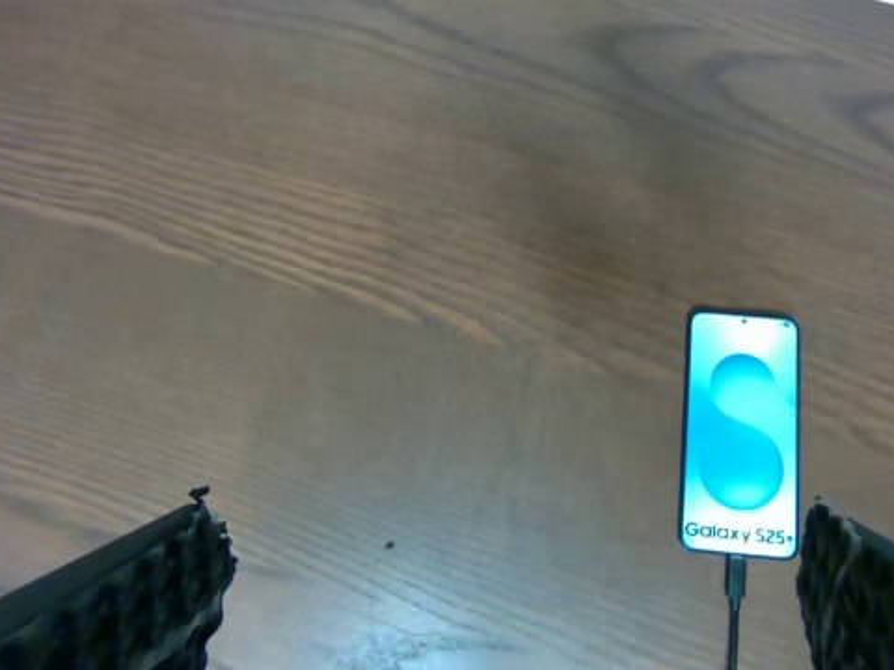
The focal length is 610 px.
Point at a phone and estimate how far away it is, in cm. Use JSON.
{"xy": [742, 430], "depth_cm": 39.6}
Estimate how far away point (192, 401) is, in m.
0.41
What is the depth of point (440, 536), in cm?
39.1
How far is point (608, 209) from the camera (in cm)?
44.0
